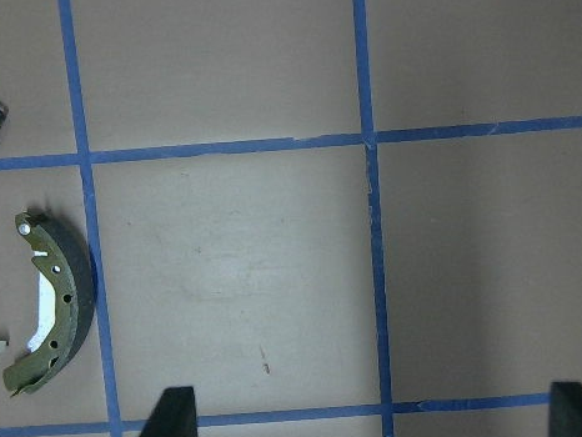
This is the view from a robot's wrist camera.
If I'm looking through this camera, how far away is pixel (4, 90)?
Around 489 mm.

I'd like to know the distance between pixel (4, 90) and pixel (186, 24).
Around 162 mm.

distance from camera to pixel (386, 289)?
Around 497 mm.

